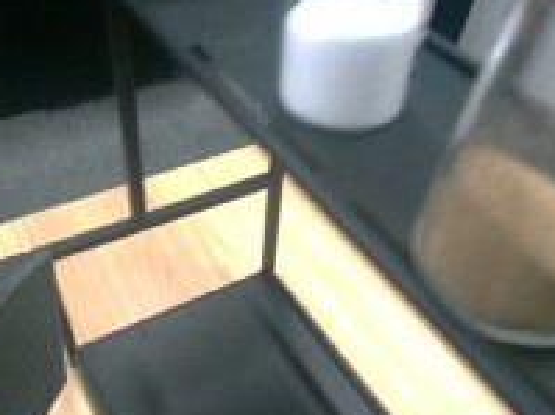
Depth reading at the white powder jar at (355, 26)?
About 23.8 centimetres.
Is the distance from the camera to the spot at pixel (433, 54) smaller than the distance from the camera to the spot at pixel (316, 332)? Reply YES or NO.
YES
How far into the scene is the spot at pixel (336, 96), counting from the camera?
Around 25.4 centimetres.
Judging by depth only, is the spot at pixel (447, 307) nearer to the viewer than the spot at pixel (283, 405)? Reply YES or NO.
YES
